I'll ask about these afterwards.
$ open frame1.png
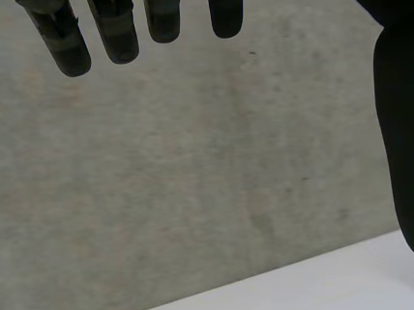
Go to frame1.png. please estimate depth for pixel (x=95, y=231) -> 681 mm.
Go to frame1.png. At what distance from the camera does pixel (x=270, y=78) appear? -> 724 mm.
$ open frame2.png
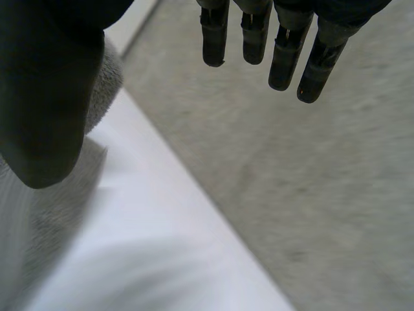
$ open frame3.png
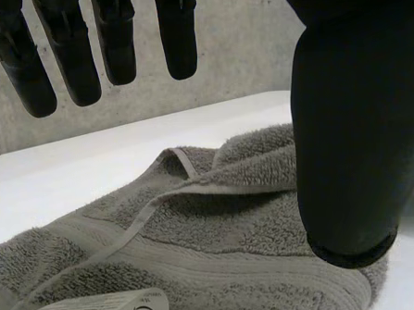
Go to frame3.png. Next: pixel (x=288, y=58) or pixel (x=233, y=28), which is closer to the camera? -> Pixel (x=233, y=28).
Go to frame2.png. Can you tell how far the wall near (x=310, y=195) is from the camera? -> 485 mm.
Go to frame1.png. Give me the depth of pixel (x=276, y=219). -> 747 mm.
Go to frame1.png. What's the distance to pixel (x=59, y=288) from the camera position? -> 676 mm.
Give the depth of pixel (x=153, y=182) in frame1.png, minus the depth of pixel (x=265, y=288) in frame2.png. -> 229 mm.
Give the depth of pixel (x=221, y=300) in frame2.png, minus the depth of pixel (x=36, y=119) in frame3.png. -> -215 mm.
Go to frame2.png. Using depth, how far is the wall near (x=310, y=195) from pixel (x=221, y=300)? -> 250 mm.
